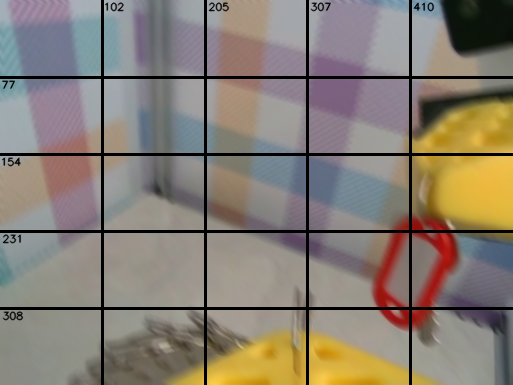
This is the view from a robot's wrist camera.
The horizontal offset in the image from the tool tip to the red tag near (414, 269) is 4.1 cm to the right.
